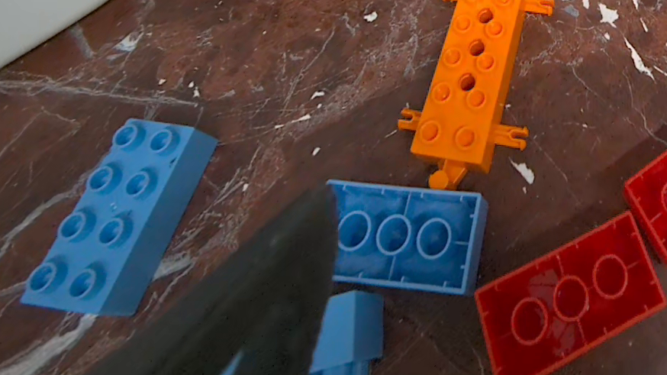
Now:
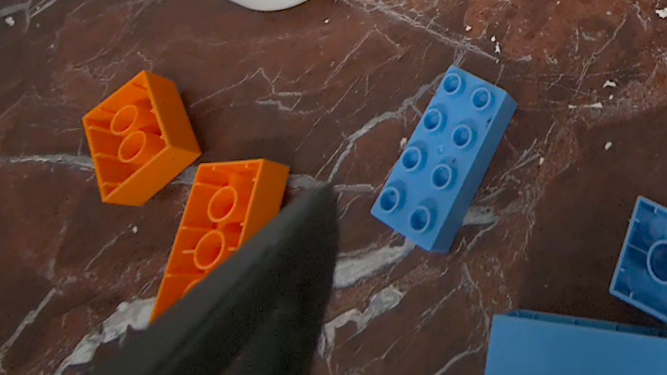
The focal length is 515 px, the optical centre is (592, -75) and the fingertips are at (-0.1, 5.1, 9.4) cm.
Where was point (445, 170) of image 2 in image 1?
[115, 224]
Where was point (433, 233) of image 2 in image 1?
[102, 293]
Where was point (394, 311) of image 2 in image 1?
out of view
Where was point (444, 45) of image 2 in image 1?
[132, 106]
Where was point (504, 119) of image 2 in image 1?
[198, 158]
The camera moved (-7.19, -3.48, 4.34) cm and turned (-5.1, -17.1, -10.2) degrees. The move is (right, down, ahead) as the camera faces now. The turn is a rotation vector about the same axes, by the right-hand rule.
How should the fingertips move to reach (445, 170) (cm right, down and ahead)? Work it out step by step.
Match in image 1: (115, 224)
Lens distortion: small
With the camera's turn undone = (115, 224) rotated by (5.1, 17.1, 10.2) degrees = (325, 60)
Parallax in x = 325 − 445 = -120 px
Pixels from centre = 325 − 592 = -267 px
Depth = (focal length × move right − pixels from centre × move ahead) ÷ parallax = (515 × (-7.19) − (-267) × 4.34) ÷ (-120) = (-3702.85 − (-1158.78)) ÷ (-120) = -2544.07 ÷ (-120) = 21.2 cm
Right of the camera ≈ -6.1 cm
Down from the camera ≈ 9.4 cm
From the fingertips = (right, down, depth) − fingertips = (-6.1, 9.4, 21.2) − (-0.1, 5.1, 9.4) = (-6.0, 4.3, 11.8) cm
Between the fingers? no
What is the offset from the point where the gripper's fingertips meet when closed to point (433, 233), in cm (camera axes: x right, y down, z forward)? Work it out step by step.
Match in image 1: (102, 293)
Lens distortion: small
With the camera's turn undone = (102, 293) rotated by (5.1, 17.1, 10.2) degrees = (312, 107)
Parallax in y = 107 − 233 = -126 px
Pixels from centre = 107 − (-75) = 182 px
Depth = (focal length × move down − pixels from centre × move ahead) ÷ parallax = (515 × (-3.48) − 182 × 4.34) ÷ (-126) = (-1792.2 − 789.88) ÷ (-126) = -2582.08 ÷ (-126) = 20.5 cm
Right of the camera ≈ -6.3 cm
Down from the camera ≈ 11.4 cm
From the fingertips = (right, down, depth) − fingertips = (-6.3, 11.4, 20.5) − (-0.1, 5.1, 9.4) = (-6.2, 6.3, 11.1) cm
Between the fingers? no
